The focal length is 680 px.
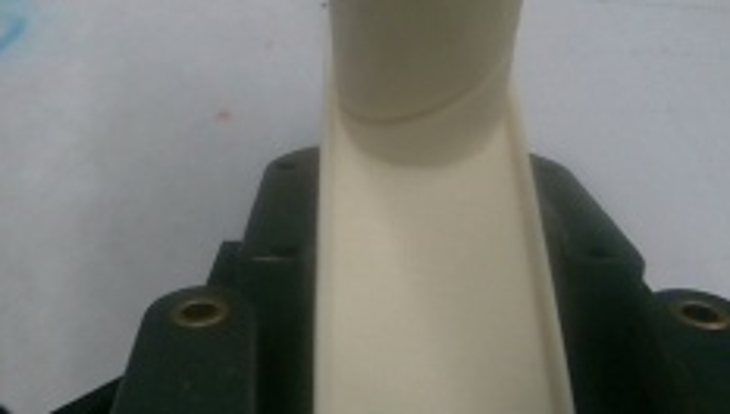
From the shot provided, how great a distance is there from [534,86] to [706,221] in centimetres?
7.1

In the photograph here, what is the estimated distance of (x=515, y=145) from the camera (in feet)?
0.301

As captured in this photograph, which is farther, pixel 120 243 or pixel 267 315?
pixel 120 243

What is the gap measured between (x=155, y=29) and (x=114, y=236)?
7.3 cm

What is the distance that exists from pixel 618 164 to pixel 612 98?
0.032m

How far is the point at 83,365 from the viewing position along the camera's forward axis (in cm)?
14.2

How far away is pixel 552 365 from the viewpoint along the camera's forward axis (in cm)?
7.4

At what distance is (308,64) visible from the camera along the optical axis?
21.1 centimetres

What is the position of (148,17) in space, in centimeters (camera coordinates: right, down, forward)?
(-6.6, -5.8, 20.4)

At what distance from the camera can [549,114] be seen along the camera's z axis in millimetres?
228

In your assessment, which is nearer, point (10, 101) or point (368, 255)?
point (368, 255)

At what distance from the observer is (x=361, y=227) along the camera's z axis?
0.278 ft

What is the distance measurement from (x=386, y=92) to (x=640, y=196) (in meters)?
0.157

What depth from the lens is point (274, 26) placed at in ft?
0.710

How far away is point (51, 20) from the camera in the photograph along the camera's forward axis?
0.193m

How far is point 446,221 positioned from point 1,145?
130mm

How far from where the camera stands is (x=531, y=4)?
0.262 meters

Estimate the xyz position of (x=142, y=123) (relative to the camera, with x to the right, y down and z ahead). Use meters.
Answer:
(-0.060, -0.022, 0.181)

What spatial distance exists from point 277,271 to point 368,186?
0.017 m

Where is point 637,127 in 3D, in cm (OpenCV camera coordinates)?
(9.5, -2.8, 23.7)

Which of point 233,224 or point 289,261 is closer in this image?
point 289,261
